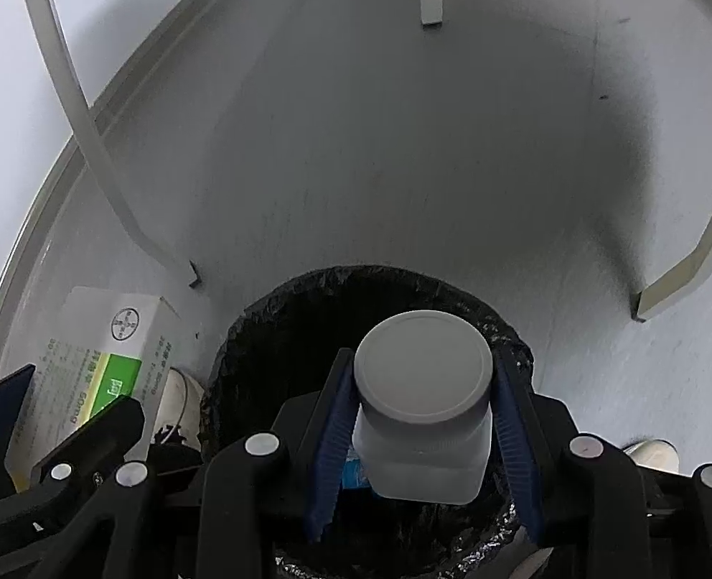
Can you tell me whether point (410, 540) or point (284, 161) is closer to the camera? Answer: point (410, 540)
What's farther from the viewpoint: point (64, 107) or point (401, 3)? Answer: point (401, 3)
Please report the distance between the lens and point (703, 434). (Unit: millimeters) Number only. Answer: 449
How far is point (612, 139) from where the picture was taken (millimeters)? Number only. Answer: 613
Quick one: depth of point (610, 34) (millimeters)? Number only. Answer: 690
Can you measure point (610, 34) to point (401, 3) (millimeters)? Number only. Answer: 453
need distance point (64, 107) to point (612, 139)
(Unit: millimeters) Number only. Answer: 760
